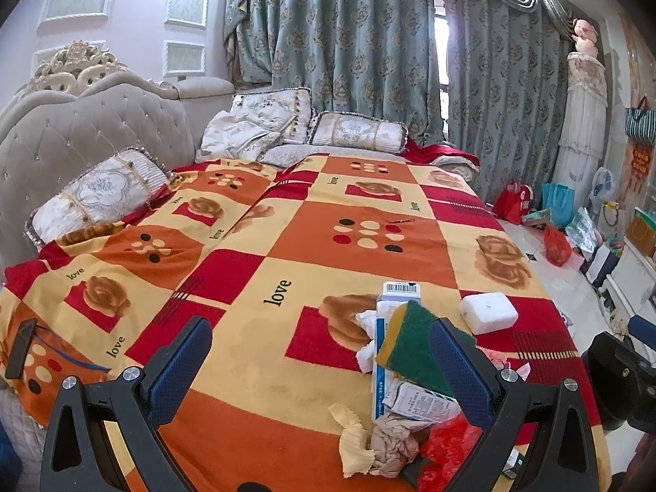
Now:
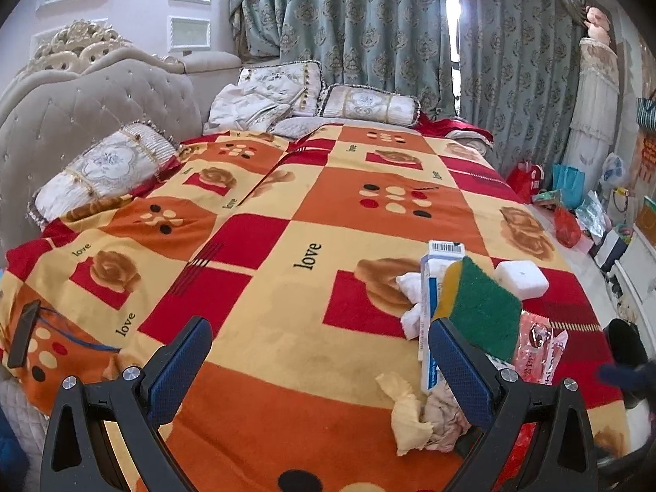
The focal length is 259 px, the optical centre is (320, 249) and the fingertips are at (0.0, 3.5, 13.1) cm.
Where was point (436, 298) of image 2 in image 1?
[383, 338]
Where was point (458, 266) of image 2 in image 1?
[404, 309]
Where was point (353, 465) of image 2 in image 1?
[303, 483]
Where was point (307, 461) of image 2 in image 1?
[262, 475]
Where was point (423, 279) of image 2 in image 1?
[376, 318]
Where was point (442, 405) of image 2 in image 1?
[383, 435]
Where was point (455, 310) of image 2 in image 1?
[394, 351]
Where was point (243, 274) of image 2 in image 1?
[218, 308]
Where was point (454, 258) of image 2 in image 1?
[407, 298]
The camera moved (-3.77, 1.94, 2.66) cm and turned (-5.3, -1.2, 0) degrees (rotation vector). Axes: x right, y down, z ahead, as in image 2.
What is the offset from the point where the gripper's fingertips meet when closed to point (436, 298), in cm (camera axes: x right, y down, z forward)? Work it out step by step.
In image 1: (383, 338)
Lens distortion: too large to triangulate
Depth by eye ≈ 20.8 cm
Right of the camera ≈ 10.2 cm
Down from the camera ≈ 4.3 cm
From the fingertips = (right, down, depth) − fingertips = (10.2, 4.3, 20.8) − (0.0, 3.5, 13.1) = (10.2, 0.8, 7.7) cm
If I closed now, would that point be between the fingertips? no
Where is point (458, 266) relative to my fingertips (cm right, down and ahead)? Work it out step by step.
In image 1: (404, 309)
Lens distortion: too large to triangulate
Depth by eye ≈ 19.5 cm
Right of the camera ≈ 11.6 cm
Down from the camera ≈ 1.4 cm
From the fingertips = (right, down, depth) − fingertips = (11.6, 1.4, 19.5) − (0.0, 3.5, 13.1) = (11.6, -2.1, 6.4) cm
If I closed now, would that point be between the fingertips? no
